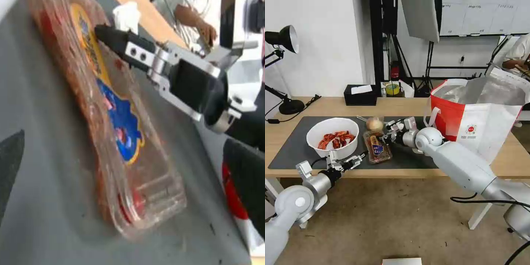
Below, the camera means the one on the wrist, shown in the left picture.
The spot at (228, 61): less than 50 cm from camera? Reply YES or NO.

YES

